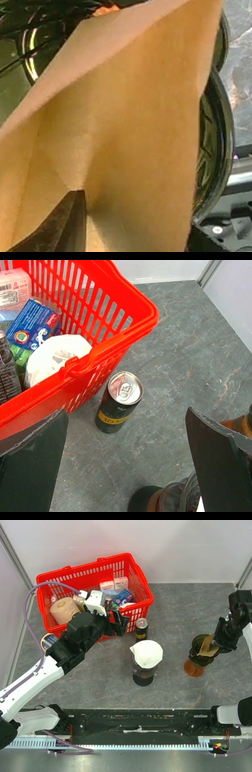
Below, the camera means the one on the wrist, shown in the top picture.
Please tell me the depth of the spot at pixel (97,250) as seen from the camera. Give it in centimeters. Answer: 13.1 centimeters.
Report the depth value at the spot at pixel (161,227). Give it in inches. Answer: 4.2 inches.
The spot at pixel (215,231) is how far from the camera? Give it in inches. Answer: 17.2 inches.
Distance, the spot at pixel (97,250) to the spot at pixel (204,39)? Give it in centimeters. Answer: 6.3 centimeters.
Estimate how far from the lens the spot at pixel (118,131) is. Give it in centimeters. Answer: 11.5 centimeters.
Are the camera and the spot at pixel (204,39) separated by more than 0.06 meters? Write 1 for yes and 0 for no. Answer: 1
